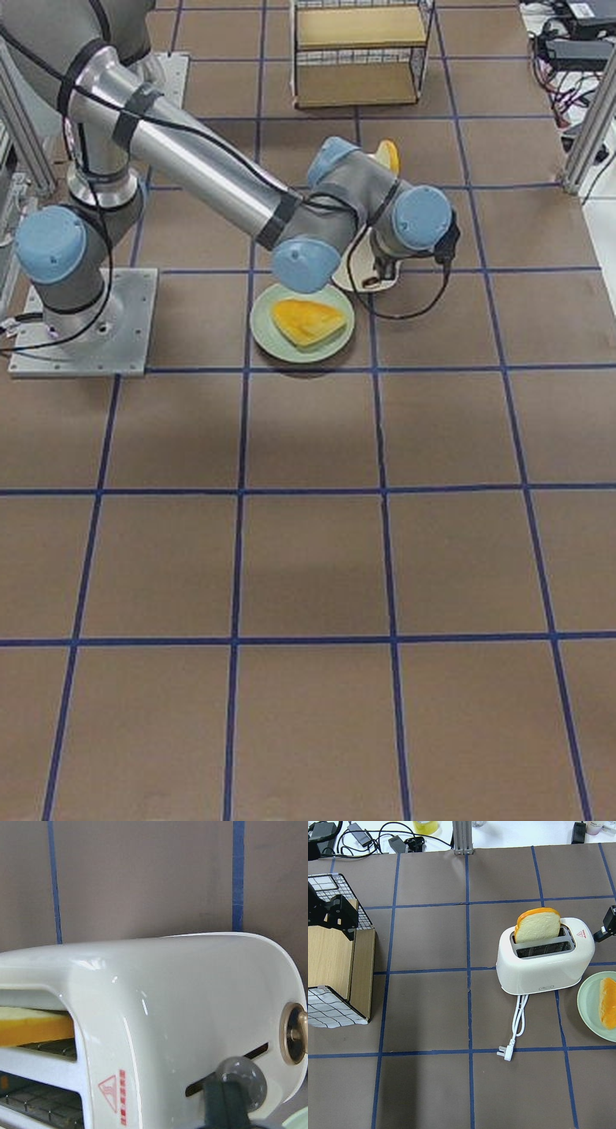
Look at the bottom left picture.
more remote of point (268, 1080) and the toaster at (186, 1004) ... point (268, 1080)
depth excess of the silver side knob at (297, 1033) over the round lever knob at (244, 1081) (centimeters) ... 6.7
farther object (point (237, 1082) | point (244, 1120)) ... point (237, 1082)
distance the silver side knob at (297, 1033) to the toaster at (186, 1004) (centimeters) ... 9.6
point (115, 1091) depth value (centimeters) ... 16.0
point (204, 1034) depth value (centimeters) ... 16.1
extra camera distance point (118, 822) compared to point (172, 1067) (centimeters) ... 20.6
